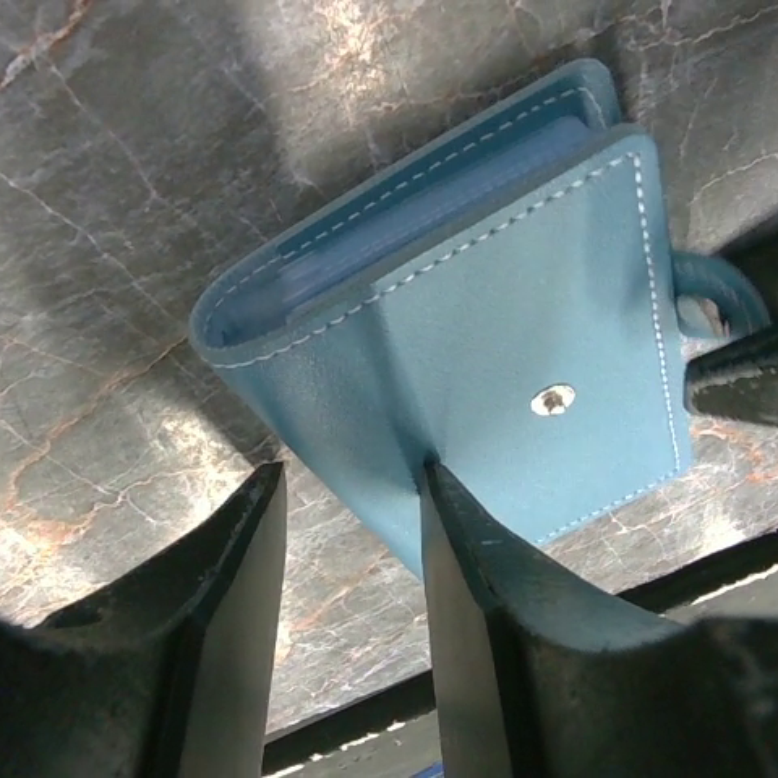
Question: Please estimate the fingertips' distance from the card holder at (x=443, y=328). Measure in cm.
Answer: 4.7 cm

